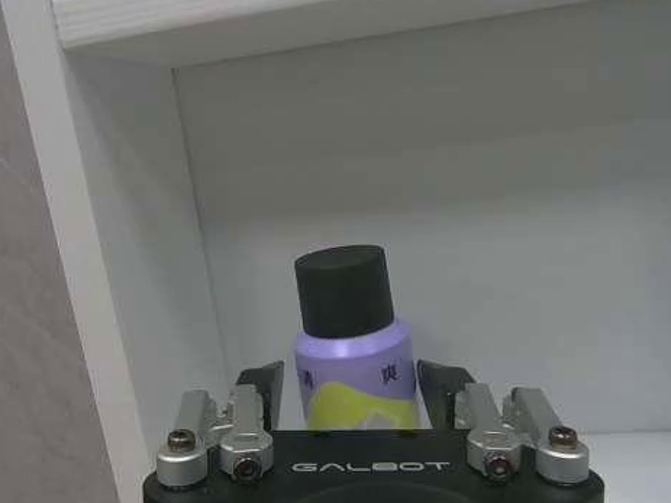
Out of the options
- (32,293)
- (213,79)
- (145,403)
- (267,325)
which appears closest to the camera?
(145,403)

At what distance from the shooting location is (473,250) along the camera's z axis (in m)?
0.280

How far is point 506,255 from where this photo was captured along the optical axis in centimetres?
27.8

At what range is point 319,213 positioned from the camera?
286 millimetres

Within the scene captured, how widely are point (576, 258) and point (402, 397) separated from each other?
0.410ft

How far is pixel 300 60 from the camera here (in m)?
0.269

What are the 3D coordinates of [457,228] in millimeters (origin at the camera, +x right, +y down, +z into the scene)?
(59, -11, 279)

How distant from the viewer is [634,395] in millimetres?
284

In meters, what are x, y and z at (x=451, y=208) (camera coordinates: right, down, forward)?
(0.056, -0.021, 0.277)

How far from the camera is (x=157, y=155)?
249 mm

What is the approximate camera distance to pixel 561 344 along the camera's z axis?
11.17 inches

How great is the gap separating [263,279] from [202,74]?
0.348 ft

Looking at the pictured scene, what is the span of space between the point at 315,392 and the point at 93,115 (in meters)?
0.128

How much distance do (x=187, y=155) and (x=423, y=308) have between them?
0.465ft

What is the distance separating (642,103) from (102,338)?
0.809 ft

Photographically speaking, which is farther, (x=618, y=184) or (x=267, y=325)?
(x=267, y=325)

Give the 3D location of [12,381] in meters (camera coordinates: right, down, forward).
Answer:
(-0.199, 0.080, 0.343)

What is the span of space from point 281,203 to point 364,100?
65 millimetres

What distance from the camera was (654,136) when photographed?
256mm

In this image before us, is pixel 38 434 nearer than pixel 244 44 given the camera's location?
No

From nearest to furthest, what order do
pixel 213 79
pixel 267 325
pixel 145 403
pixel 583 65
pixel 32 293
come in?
pixel 145 403 → pixel 583 65 → pixel 213 79 → pixel 267 325 → pixel 32 293

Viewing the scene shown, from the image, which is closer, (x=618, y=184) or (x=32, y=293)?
(x=618, y=184)

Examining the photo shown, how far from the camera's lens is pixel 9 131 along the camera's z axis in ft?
1.009
